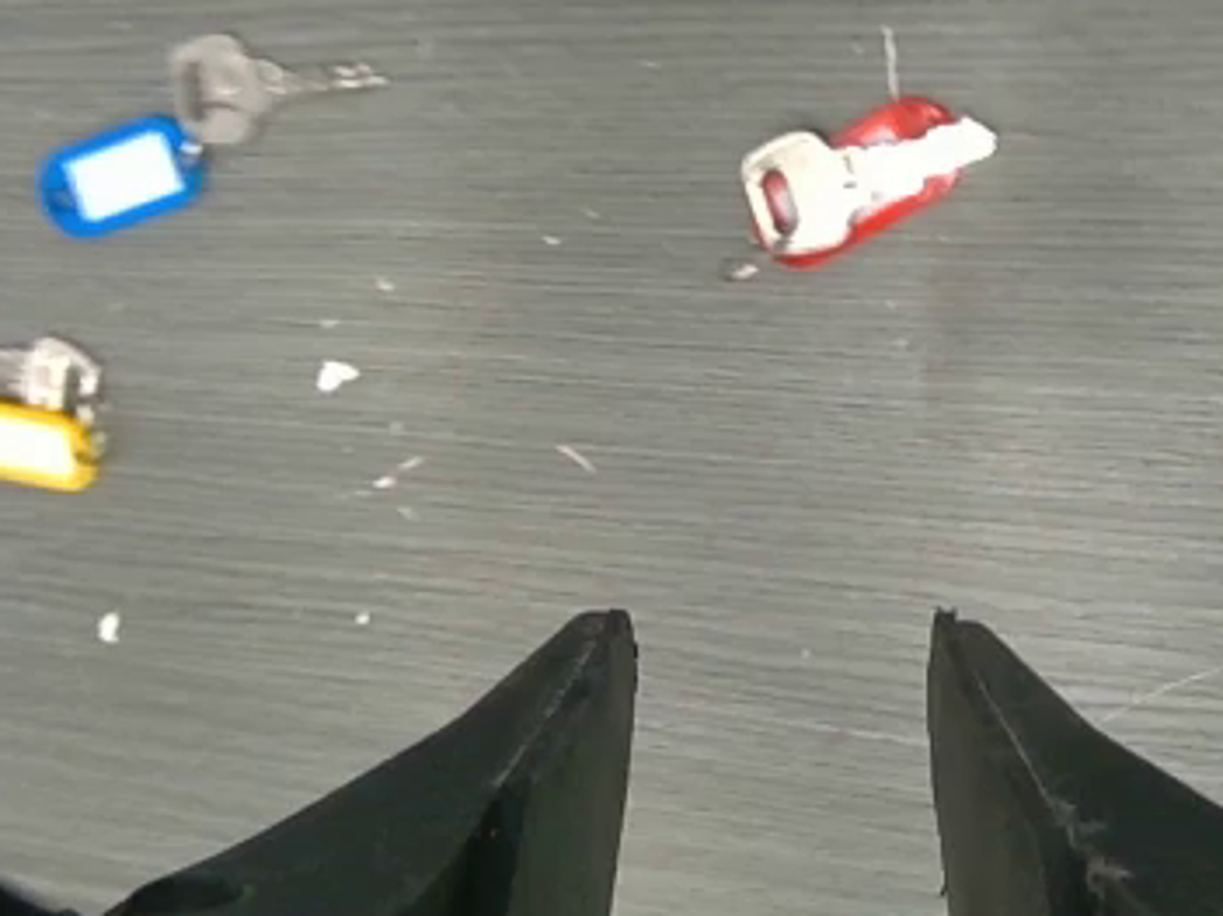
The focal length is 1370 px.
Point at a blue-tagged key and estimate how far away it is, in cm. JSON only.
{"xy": [120, 179], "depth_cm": 32.7}
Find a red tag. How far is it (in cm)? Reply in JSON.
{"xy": [911, 123], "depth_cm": 28.0}
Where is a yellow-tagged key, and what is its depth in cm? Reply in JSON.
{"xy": [22, 440], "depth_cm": 35.1}
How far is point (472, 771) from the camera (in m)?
0.099
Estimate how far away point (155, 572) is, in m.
0.359
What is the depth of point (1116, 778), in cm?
9.7
